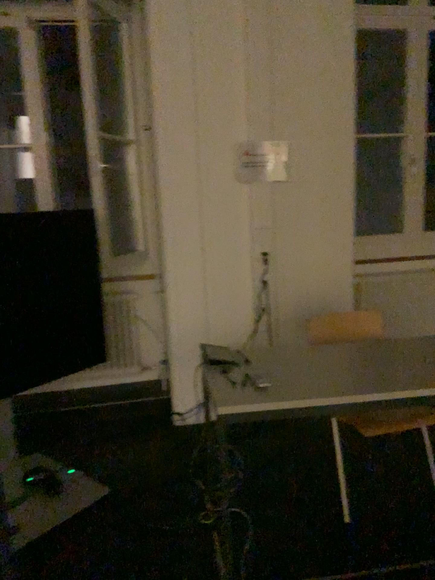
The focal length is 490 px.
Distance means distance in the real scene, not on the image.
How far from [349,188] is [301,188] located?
1.01ft

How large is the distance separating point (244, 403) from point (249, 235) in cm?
149

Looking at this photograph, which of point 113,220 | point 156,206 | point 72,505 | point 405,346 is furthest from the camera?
point 156,206

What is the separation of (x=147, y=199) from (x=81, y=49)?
101 centimetres

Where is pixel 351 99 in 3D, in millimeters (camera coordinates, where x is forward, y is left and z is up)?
(2951, -817, 1117)

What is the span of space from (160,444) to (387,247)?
2.19 meters

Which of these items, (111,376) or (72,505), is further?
(111,376)

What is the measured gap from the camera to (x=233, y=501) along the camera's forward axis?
2.31 m

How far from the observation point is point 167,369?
10.9 ft

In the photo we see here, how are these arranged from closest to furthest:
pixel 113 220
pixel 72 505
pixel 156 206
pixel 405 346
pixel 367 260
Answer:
pixel 405 346
pixel 72 505
pixel 113 220
pixel 156 206
pixel 367 260

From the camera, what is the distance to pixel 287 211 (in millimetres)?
3008

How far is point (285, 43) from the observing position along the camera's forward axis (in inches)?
111

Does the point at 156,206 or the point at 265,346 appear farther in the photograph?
the point at 156,206

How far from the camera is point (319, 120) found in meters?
2.94

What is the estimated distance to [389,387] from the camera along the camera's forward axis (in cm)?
177

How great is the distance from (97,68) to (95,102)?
1.14 ft

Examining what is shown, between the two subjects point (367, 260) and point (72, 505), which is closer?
point (72, 505)

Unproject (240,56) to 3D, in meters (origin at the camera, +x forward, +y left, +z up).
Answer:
(2.81, -0.14, 1.31)

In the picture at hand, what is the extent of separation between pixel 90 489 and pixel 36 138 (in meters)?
2.17

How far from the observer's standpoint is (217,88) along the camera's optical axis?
111 inches

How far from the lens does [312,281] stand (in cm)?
311

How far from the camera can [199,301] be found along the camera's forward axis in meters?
3.01

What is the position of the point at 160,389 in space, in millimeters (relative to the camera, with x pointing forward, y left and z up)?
(3504, 401, -765)
